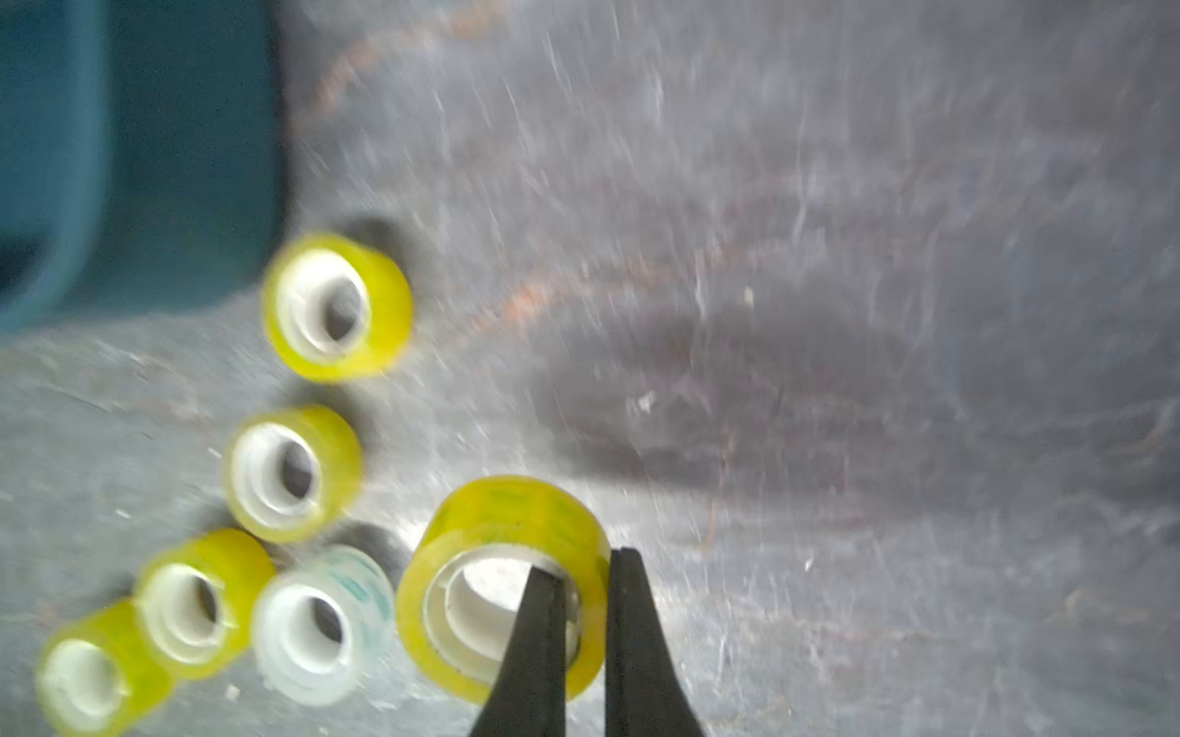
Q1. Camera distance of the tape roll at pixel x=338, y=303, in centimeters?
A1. 16.5 centimetres.

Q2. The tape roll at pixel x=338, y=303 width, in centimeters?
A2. 5.2 centimetres.

